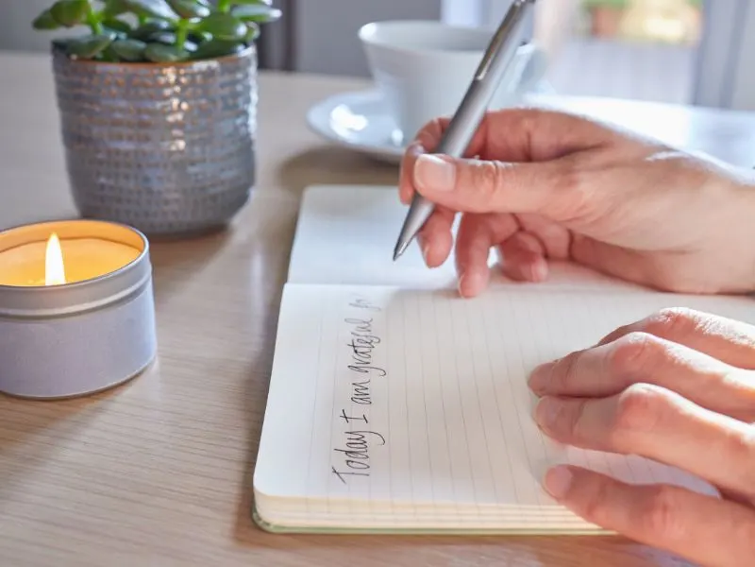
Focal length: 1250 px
The camera sees the white saucer near (363, 123) at a depth of 77.9 centimetres.
The white coffee cup near (438, 69) sits 68.8 centimetres from the camera.
The spot at pixel (697, 375) appears at a camera distance of 44.5 centimetres.
Relative to the camera, the textured ceramic pot near (159, 139) sits at a depth of 58.3 centimetres.
The distance from the camera to the spot at pixel (68, 48) comes out to 57.7 centimetres.
